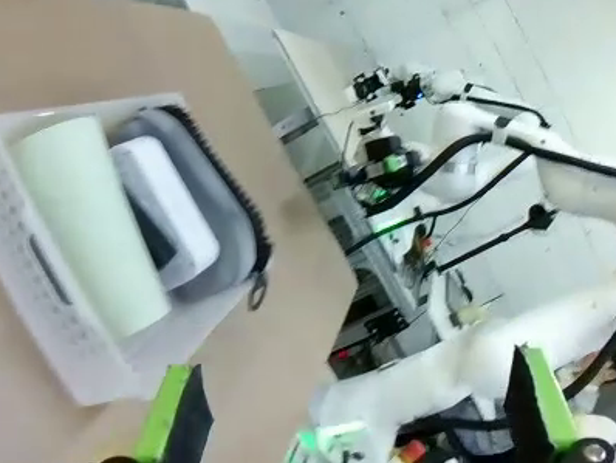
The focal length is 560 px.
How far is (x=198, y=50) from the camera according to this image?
0.87 m

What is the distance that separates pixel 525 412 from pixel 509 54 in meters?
3.46

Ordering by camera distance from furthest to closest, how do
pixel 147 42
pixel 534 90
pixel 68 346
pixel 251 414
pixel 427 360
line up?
pixel 534 90 > pixel 427 360 > pixel 147 42 > pixel 251 414 > pixel 68 346

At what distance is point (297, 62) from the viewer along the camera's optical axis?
1.93 metres

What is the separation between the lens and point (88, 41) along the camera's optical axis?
596mm

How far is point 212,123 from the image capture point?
0.79 meters

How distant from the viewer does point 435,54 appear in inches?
129.27

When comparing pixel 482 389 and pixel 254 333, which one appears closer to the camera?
pixel 254 333

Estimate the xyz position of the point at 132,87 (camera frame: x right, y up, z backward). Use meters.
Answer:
(-0.213, 0.173, -0.638)

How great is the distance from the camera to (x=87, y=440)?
37.0 cm

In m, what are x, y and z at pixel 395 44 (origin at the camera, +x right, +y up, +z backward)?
(0.544, 1.172, -3.333)

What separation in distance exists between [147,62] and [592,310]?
0.73m

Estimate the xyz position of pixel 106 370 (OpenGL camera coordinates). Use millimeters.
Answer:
(-137, -95, -355)

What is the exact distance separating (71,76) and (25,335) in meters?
0.30

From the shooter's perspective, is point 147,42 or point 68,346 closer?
point 68,346

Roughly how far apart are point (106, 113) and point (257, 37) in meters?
1.46

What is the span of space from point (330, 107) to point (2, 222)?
178.4 cm

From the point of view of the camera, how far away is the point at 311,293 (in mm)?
850

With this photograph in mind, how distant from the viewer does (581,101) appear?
3112 mm

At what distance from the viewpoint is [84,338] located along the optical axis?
0.36 m

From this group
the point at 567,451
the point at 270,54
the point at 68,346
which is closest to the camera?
the point at 567,451

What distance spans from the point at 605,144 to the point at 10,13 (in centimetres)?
343.3

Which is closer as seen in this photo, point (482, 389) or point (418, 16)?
point (482, 389)
